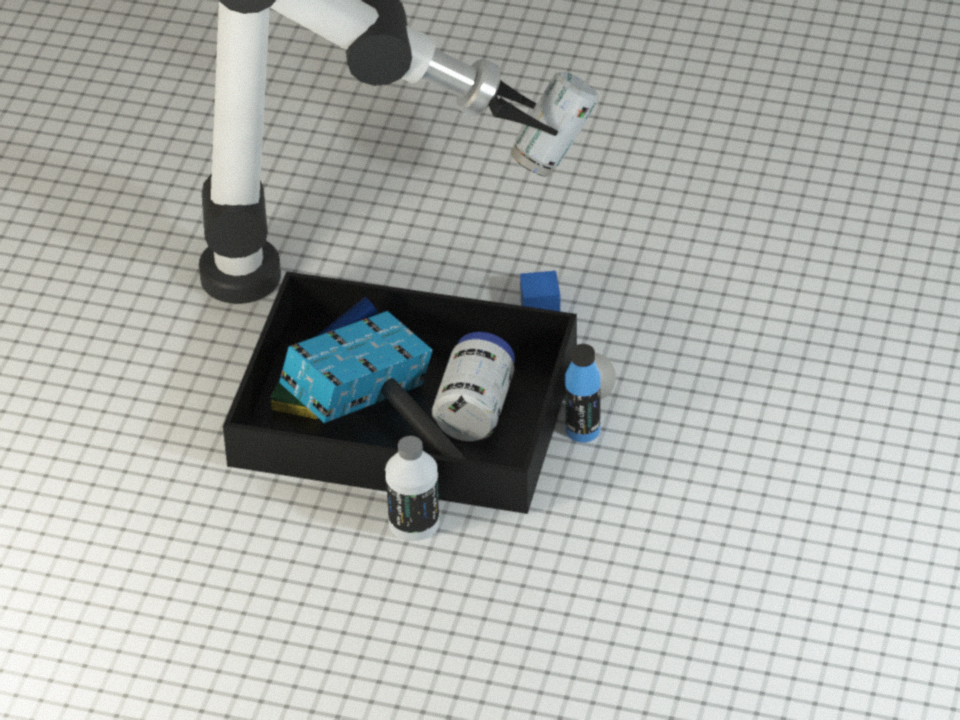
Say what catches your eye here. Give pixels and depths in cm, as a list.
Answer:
- cube (540, 290): 432.2 cm
- bottle (412, 492): 400.2 cm

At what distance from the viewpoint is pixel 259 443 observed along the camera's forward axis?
4.120m

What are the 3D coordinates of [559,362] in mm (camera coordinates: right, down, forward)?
(104, 3, 4184)

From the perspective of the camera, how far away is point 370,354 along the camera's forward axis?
418.4 cm

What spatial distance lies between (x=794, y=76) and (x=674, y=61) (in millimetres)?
179

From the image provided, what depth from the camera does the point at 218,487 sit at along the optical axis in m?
4.139

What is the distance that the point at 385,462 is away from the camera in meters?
4.089

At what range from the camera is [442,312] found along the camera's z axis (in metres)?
4.297

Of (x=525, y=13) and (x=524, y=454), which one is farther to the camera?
(x=525, y=13)

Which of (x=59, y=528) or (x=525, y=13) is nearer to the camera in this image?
(x=59, y=528)

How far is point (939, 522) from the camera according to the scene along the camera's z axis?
4.069 metres

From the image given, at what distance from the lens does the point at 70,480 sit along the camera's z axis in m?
4.153

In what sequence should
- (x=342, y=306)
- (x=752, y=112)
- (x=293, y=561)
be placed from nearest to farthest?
(x=293, y=561)
(x=342, y=306)
(x=752, y=112)

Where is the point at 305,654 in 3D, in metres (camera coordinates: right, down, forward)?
(-0.214, 0.361, 3.932)

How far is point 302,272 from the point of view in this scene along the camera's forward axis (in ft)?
14.536

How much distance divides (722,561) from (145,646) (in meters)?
0.727

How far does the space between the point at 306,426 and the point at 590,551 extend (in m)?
0.431

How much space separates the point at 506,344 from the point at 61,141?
824 millimetres
